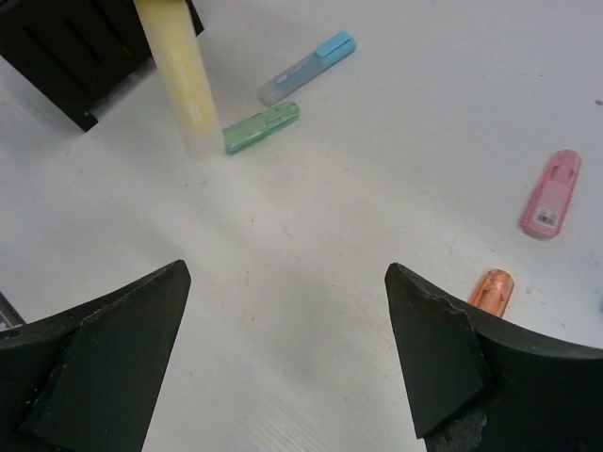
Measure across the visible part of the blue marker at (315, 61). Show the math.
Physical size: about 11.8 cm
Endpoints: (260, 99), (352, 37)
Apparent size = sqrt((352 - 260)^2 + (99 - 37)^2) = 111 px
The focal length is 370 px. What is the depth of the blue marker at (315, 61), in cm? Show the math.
Distance from the camera = focal length * physical size / apparent size = 370 * 11.8 / 111 = 39.3 cm
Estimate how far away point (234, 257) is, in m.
0.33
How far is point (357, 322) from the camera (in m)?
0.29
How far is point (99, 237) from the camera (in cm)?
35.9
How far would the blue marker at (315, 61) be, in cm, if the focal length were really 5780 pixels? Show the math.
Distance from the camera = focal length * physical size / apparent size = 5780 * 11.8 / 111 = 614.5 cm
